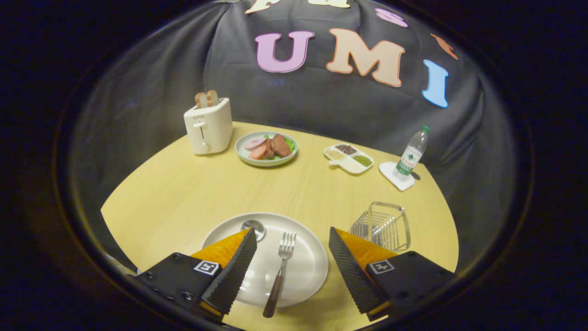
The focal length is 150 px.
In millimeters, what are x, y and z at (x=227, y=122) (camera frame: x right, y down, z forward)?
(-249, -200, 470)

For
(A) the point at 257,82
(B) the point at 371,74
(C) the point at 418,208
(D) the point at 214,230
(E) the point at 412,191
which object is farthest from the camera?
(A) the point at 257,82

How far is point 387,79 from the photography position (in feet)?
1.43

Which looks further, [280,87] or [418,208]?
[280,87]

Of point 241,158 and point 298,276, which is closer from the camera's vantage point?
point 298,276

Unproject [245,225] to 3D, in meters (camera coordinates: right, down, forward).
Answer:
(-0.095, 0.113, 0.247)

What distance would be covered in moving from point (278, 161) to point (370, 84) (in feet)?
1.77

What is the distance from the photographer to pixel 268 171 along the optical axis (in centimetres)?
41.0

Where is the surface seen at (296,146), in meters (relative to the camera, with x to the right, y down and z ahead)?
(-0.002, -0.094, 0.493)

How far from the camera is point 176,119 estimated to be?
2.184 ft

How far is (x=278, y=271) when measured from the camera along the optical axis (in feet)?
0.62

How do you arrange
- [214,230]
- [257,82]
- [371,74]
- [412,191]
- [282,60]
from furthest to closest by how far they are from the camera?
[257,82] → [282,60] → [371,74] → [412,191] → [214,230]

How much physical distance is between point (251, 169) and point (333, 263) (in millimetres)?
335

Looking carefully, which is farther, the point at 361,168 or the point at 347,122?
the point at 347,122

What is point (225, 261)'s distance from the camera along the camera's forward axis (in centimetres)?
7.5

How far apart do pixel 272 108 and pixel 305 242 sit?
0.69 m

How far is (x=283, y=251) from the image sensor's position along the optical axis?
0.22 m

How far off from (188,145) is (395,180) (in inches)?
31.00

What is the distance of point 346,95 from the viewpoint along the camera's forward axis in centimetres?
55.1

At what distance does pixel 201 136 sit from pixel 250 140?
186 mm

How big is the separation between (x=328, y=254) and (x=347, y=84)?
26.92 inches

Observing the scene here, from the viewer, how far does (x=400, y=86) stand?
0.43m

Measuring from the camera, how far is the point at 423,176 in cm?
45.2
